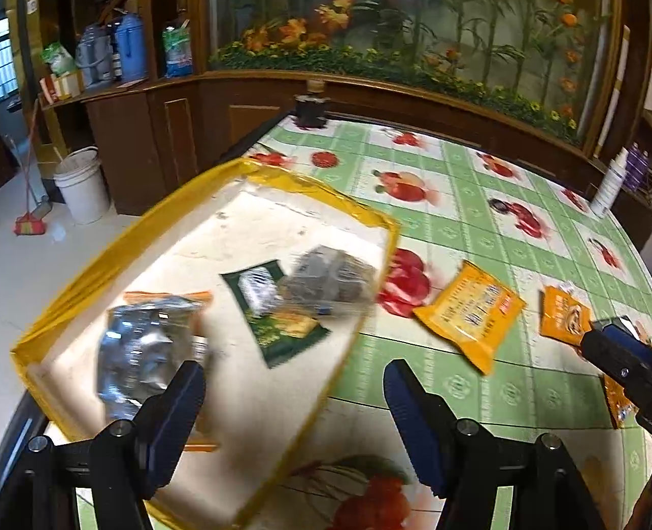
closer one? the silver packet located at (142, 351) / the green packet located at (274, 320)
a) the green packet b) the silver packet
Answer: b)
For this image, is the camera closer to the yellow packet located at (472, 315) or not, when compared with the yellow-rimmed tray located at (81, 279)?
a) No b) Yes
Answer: a)
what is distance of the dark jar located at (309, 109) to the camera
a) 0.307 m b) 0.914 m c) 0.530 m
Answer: c)
